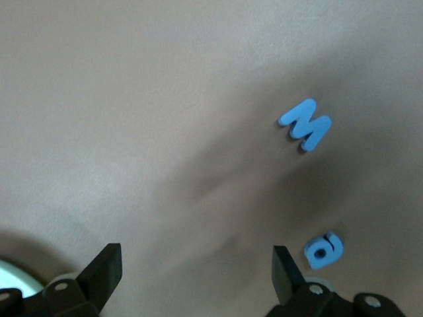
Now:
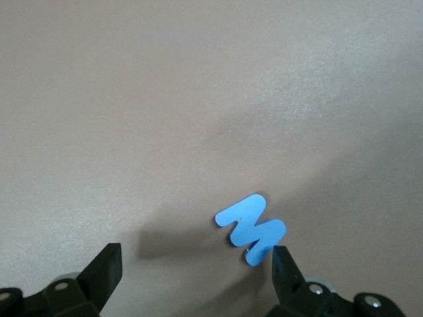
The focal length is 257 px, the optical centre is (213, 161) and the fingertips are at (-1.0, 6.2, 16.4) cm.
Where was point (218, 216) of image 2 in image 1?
[281, 119]
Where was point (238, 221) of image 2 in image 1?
[297, 120]
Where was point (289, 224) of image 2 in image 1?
[333, 118]
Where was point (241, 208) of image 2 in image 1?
[298, 110]
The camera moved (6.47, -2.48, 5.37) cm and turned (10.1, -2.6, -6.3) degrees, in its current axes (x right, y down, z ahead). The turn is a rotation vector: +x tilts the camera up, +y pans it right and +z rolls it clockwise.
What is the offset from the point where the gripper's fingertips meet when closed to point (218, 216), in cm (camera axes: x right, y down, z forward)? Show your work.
Same point in image 1: (281, 119)
Lens distortion: small
With the camera's turn undone = (281, 119) rotated by (-10.1, 2.6, 6.3) degrees = (295, 173)
Disparity in x = 295 - 218 = 77 px
Pixels from centre = 295 - 213 = 82 px
Depth = (focal length * move right - pixels from centre * move ahead) / disparity = (257 * 6.47 - 82 * 5.37) / 77 = (1662.79 - 440.34) / 77 = 1222.45 / 77 = 15.9 cm
Right of the camera = (x - centre x) * depth / focal length = (218 - 213) * 15.9 / 257 = 0.3 cm
Down from the camera = (y - centre y) * depth / focal length = (216 - 161) * 15.9 / 257 = 3.4 cm
From the fingertips = (right, down, depth) - fingertips = (0.3, 3.4, 15.9) - (-1.0, 6.2, 16.4) = (1.3, -2.8, -0.5) cm
Between the fingers? no
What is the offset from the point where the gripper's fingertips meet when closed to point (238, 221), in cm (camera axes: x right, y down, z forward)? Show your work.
Same point in image 1: (297, 120)
Lens distortion: small
With the camera's turn undone = (297, 120) rotated by (-10.1, 2.6, 6.3) degrees = (311, 175)
Disparity in x = 311 - 238 = 73 px
Pixels from centre = 311 - 213 = 98 px
Depth = (focal length * move right - pixels from centre * move ahead) / disparity = (257 * 6.47 - 98 * 5.37) / 73 = (1662.79 - 526.26) / 73 = 1136.53 / 73 = 15.6 cm
Right of the camera = (x - centre x) * depth / focal length = (238 - 213) * 15.6 / 257 = 1.5 cm
Down from the camera = (y - centre y) * depth / focal length = (221 - 161) * 15.6 / 257 = 3.6 cm
From the fingertips = (right, down, depth) - fingertips = (1.5, 3.6, 15.6) - (-1.0, 6.2, 16.4) = (2.5, -2.6, -0.8) cm
Between the fingers? no
